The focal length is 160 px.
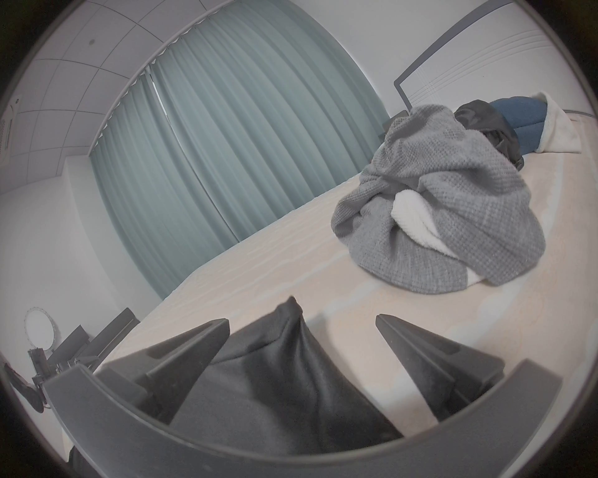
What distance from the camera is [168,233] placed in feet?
4.730

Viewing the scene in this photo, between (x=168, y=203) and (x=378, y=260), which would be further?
(x=168, y=203)

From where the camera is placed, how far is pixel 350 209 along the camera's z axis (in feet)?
0.703

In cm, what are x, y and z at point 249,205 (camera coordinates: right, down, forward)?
(-41.9, -28.9, 133.2)

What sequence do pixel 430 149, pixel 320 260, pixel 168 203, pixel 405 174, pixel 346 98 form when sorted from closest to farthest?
pixel 430 149 < pixel 405 174 < pixel 320 260 < pixel 346 98 < pixel 168 203

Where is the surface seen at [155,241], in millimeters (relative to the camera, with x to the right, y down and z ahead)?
(-1638, 34, 1477)

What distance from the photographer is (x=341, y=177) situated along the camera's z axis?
49.80 inches

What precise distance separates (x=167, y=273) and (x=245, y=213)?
1.347m

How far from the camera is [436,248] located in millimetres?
93

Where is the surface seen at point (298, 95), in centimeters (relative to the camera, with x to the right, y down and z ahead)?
(0.5, -117.7, 104.9)

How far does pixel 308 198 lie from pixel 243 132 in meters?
0.782

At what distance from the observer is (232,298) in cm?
26.8

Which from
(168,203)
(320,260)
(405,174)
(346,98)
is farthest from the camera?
(168,203)

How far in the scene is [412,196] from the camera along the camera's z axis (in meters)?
0.120

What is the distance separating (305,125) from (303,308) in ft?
4.558

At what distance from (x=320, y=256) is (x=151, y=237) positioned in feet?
6.927

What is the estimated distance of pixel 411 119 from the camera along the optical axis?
4.73 inches

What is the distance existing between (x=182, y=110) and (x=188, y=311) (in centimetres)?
174.5

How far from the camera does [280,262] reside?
299 mm

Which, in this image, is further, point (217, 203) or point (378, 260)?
point (217, 203)

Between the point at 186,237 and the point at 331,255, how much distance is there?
5.645 feet

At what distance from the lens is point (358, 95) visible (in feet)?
3.532

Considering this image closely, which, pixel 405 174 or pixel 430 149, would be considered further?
pixel 405 174
